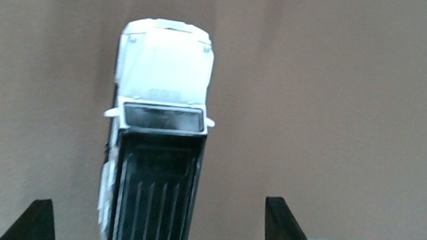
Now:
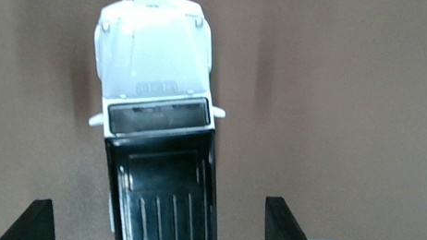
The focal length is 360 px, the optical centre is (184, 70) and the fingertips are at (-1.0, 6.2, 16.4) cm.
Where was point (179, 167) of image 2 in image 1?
[174, 161]
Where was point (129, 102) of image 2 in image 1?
[141, 102]
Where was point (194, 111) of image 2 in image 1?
[191, 118]
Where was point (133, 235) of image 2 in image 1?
[126, 212]
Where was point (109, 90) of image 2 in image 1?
[127, 90]
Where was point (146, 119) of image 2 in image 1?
[153, 118]
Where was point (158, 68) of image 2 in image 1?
[168, 80]
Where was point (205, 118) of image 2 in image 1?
[200, 126]
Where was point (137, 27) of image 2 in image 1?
[158, 44]
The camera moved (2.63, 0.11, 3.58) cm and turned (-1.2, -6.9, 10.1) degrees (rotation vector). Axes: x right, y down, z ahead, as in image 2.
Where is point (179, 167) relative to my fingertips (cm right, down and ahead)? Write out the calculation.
Match in image 1: (174, 161)
Lens distortion: small
With the camera's turn undone = (174, 161) rotated by (1.2, 6.9, -10.1) degrees = (233, 150)
Parallax in x = 233 - 179 = 54 px
Pixels from centre = 233 - 184 = 49 px
Depth = (focal length · move right - pixels from centre · move ahead) / parallax = (360 · 2.63 - 49 · 3.58) / 54 = (946.8 - 175.42) / 54 = 771.38 / 54 = 14.3 cm
Right of the camera = (x - centre x) · depth / focal length = (179 - 184) · 14.3 / 360 = -0.2 cm
Down from the camera = (y - centre y) · depth / focal length = (167 - 70) · 14.3 / 360 = 3.9 cm
From the fingertips = (right, down, depth) - fingertips = (-0.2, 3.9, 14.3) - (-1.0, 6.2, 16.4) = (0.8, -2.3, -2.1) cm
Is that point where the fingertips would close? no
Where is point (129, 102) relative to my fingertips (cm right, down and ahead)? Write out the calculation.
Match in image 1: (141, 102)
Lens distortion: small
With the camera's turn undone = (141, 102) rotated by (1.2, 6.9, -10.1) degrees = (190, 97)
Parallax in x = 190 - 129 = 61 px
Pixels from centre = 190 - 184 = 6 px
Depth = (focal length · move right - pixels from centre · move ahead) / parallax = (360 · 2.63 - 6 · 3.58) / 61 = (946.8 - 21.48) / 61 = 925.32 / 61 = 15.2 cm
Right of the camera = (x - centre x) · depth / focal length = (129 - 184) · 15.2 / 360 = -2.3 cm
Down from the camera = (y - centre y) · depth / focal length = (102 - 70) · 15.2 / 360 = 1.4 cm
From the fingertips = (right, down, depth) - fingertips = (-2.3, 1.4, 15.2) - (-1.0, 6.2, 16.4) = (-1.3, -4.8, -1.2) cm
Is that point where the fingertips would close? no
